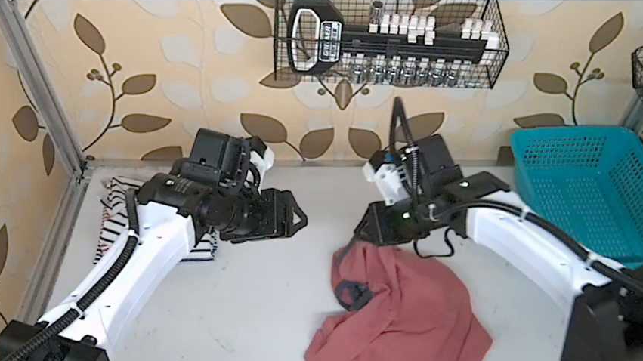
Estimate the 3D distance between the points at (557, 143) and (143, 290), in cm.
95.8
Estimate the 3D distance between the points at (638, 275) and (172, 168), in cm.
51.5
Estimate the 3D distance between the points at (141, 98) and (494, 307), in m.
0.794
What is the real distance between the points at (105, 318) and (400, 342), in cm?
54.9
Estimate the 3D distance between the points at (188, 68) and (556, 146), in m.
0.771
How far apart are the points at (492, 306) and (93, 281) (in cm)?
72.0
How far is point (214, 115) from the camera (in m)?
1.161
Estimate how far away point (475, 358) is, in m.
0.929
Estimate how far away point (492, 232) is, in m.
0.644
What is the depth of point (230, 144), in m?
0.685
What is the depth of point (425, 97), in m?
1.136
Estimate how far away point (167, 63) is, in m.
1.067
